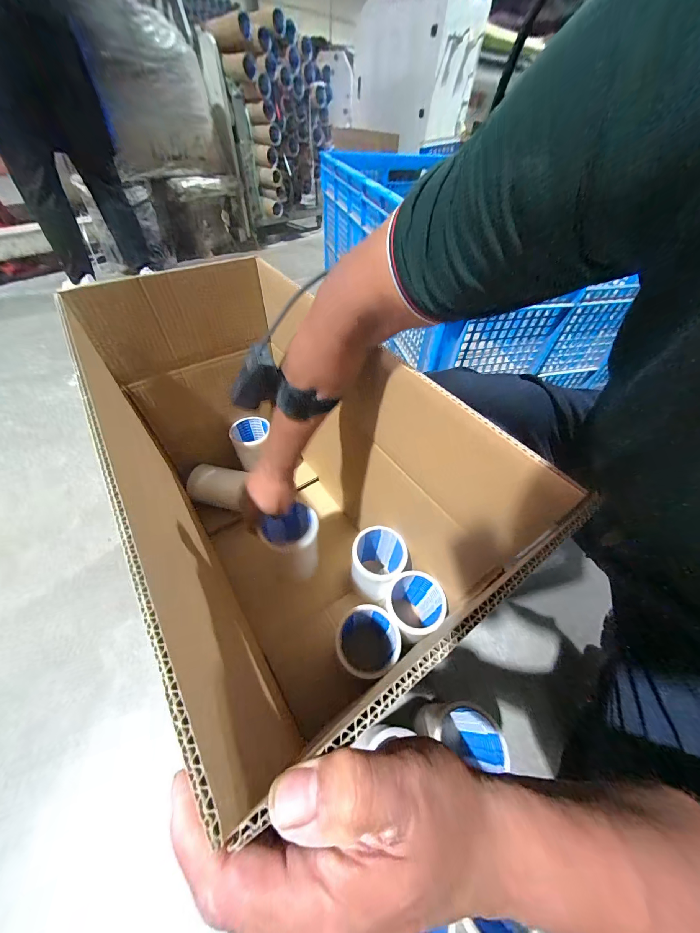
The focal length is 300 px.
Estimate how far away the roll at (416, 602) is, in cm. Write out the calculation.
Endpoints: (401, 573), (435, 630)
Real size ≈ 11.4 cm
Size in the image = sqrt((435 - 401)^2 + (630 - 573)^2) = 66 px
Distance = focal length * real size / size in the image = 300 * 11.4 / 66 = 51.8 cm
